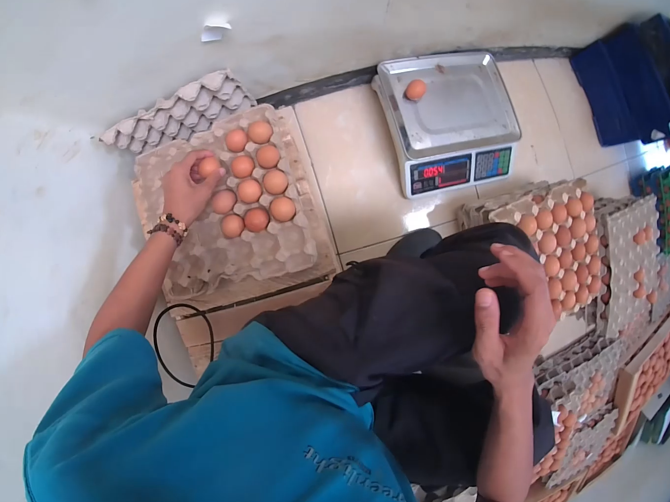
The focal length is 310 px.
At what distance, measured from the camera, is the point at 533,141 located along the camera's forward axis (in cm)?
71.3

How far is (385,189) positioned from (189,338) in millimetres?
569

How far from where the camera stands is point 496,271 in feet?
0.88

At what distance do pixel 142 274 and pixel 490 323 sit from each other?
392 mm

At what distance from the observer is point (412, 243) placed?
74.1cm

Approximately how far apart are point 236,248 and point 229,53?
1.148 feet

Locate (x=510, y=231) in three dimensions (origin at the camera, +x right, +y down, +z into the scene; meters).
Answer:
(0.223, -0.021, 0.337)

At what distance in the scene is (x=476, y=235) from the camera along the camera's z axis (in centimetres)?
35.9

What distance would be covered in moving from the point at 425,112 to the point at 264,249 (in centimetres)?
46.4

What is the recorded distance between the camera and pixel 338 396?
0.36m

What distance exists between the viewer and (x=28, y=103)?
0.840ft

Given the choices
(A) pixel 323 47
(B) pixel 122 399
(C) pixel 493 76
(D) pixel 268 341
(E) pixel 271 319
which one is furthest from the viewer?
(C) pixel 493 76

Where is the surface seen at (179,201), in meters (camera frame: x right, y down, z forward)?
(-0.226, -0.073, 0.401)

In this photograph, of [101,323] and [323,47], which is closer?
[101,323]

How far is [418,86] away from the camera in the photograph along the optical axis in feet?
1.93

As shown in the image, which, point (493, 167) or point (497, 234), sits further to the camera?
point (493, 167)

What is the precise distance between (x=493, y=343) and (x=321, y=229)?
0.37 meters

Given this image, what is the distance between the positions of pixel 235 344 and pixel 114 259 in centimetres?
29.8

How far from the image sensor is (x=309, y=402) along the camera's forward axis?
0.31m

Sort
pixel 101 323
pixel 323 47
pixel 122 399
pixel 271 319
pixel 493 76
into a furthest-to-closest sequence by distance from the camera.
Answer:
pixel 493 76
pixel 323 47
pixel 271 319
pixel 101 323
pixel 122 399

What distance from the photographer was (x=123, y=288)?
0.32 meters

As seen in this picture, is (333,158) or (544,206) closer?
(544,206)

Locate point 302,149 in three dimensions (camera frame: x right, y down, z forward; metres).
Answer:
(-0.077, -0.252, 0.722)
